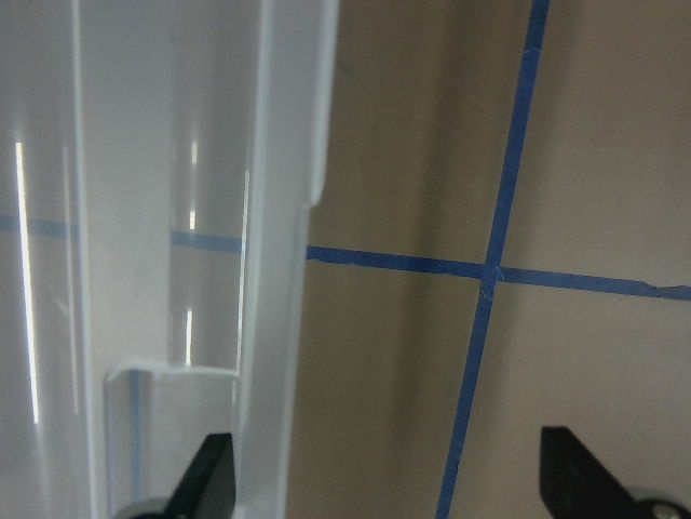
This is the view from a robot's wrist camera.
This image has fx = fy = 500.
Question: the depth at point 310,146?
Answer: 30.9cm

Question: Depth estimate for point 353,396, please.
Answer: 35.5cm

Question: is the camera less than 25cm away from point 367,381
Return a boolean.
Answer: False

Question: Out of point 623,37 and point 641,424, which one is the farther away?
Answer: Point 641,424

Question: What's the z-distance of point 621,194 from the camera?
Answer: 31.6cm

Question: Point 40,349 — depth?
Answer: 34.5cm

